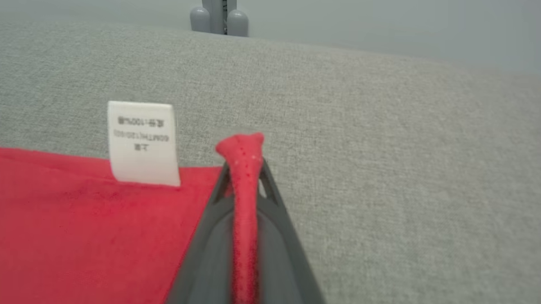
1. How far away from the viewer does the spot at [421, 31] sit? A rough figure will do. Spell it out.
nineteen inches
2. Which one's further back, the spot at [25, 135] or the spot at [33, 226]?
the spot at [25, 135]
3. Is the spot at [80, 158] farther from the camera than the spot at [139, 73]?
no
4. Quick one: the spot at [453, 49] or the spot at [95, 85], which is farther out from the camera?
the spot at [453, 49]
5. need distance the spot at [80, 158] to the spot at [139, 73]
A rough figure will do. Spell it out.
three inches
